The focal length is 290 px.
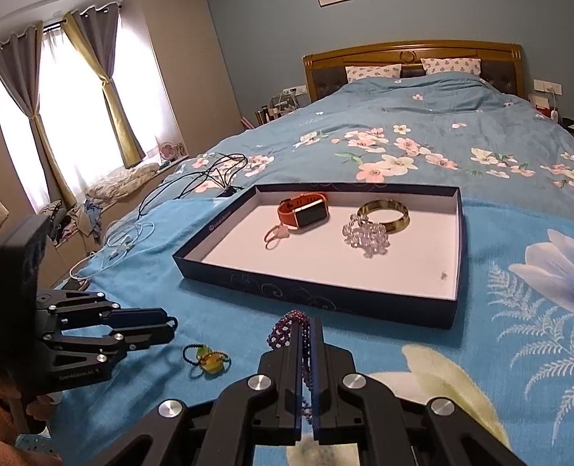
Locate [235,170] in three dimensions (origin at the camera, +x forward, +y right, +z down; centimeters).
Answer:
(104.5, -19.3, -23.8)

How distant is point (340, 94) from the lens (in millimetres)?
1811

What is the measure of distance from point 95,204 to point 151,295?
81.78 inches

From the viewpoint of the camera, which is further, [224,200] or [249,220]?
[224,200]

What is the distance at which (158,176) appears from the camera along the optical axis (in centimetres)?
227.1

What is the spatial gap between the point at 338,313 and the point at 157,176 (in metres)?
2.416

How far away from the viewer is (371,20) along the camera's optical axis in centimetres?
174.1

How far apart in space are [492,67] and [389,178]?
5.988 feet

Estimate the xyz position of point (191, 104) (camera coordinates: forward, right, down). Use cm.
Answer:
(244.1, -92.6, -125.1)

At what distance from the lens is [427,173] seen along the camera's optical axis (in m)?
0.549

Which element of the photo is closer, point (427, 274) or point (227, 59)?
point (427, 274)

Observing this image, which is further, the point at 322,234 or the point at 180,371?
the point at 322,234

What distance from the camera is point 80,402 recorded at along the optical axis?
192 mm

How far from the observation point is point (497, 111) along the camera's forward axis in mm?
1036

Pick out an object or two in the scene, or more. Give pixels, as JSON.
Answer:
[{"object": "purple beaded bracelet", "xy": [287, 328]}]

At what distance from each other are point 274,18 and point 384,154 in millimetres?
2374

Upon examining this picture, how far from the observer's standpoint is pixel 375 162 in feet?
2.003

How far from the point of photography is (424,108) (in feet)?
3.970
